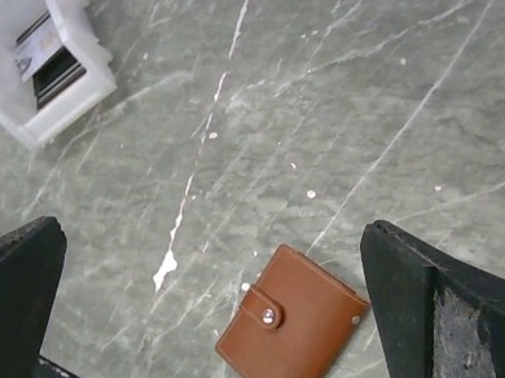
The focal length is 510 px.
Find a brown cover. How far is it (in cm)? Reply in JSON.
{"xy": [282, 355], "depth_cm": 38.2}
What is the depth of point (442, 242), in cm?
36.8
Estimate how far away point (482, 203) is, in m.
0.363
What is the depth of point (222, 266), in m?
0.441
